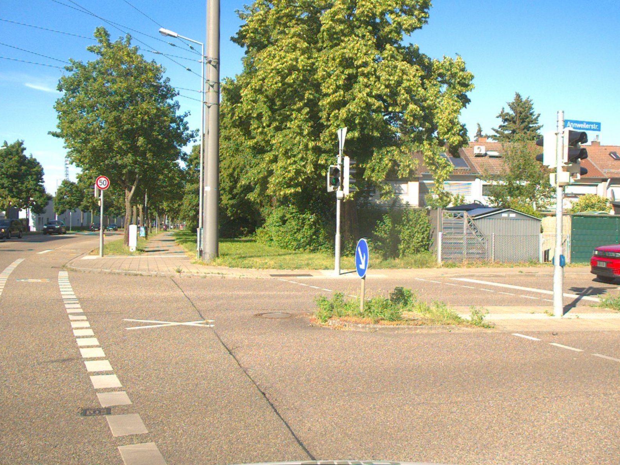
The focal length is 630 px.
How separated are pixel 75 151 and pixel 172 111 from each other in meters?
6.03

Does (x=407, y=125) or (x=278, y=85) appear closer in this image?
(x=278, y=85)

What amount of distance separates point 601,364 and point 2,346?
711 cm

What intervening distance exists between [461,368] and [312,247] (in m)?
23.5

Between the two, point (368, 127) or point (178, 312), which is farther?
point (368, 127)

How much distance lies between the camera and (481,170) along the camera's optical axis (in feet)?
154

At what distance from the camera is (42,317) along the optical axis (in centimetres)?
978

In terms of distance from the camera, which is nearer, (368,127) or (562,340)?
(562,340)

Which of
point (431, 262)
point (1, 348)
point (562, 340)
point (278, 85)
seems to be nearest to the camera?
point (1, 348)

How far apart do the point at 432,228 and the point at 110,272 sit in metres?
11.1

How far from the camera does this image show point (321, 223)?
3112cm

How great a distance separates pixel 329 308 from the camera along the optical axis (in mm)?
10135

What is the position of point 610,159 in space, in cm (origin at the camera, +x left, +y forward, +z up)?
(-2432, 5029, 565)

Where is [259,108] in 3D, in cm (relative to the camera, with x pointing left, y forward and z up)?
(182, 2270, 429)

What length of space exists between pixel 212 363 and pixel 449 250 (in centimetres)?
1584

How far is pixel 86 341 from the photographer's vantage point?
7962mm

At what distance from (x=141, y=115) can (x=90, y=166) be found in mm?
7970

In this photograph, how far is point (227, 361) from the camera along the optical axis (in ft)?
23.3

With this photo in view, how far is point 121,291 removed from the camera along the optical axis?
44.9 feet

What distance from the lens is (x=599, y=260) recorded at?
17.6 m

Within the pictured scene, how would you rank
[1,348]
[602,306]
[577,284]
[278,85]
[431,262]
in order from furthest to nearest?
[431,262] → [278,85] → [577,284] → [602,306] → [1,348]

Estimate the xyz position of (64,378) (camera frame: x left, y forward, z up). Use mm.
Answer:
(2384, 6102, -1353)

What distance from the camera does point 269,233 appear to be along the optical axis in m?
38.7
